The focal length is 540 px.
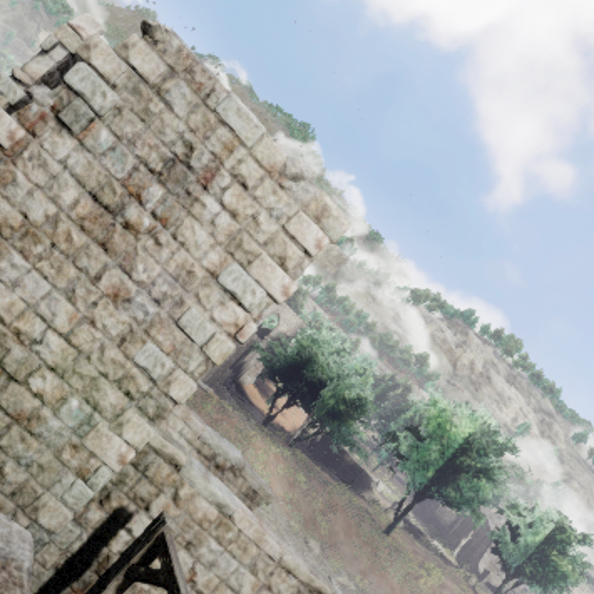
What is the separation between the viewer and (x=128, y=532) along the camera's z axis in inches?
365

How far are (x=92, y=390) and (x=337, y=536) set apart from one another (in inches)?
1517

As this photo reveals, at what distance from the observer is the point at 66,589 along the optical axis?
9093mm

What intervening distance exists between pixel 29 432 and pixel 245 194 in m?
4.53

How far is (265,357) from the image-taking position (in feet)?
173

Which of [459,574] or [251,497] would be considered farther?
[459,574]

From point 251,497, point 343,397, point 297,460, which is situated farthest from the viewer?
point 343,397

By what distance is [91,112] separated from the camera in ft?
22.0

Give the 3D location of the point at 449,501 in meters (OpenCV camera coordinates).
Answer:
(10.51, 14.35, 44.01)

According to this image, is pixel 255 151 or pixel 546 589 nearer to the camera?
pixel 255 151

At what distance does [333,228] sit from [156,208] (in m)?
2.71

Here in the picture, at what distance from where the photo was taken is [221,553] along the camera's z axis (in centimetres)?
990

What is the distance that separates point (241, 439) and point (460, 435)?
17344 mm

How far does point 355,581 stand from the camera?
40.4 meters

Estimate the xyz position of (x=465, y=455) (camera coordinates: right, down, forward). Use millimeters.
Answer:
(12286, 11580, 45665)

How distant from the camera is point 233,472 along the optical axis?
13.2 m

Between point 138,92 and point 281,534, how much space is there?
3547 centimetres

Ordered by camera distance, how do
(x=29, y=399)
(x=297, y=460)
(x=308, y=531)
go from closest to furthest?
(x=29, y=399), (x=308, y=531), (x=297, y=460)

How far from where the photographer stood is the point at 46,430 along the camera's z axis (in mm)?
7404

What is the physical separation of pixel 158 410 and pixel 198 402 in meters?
33.9

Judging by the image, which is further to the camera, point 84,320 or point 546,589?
point 546,589

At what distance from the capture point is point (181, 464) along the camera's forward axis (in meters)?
9.31

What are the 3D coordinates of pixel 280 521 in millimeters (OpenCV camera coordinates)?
(-1518, 14559, 38574)
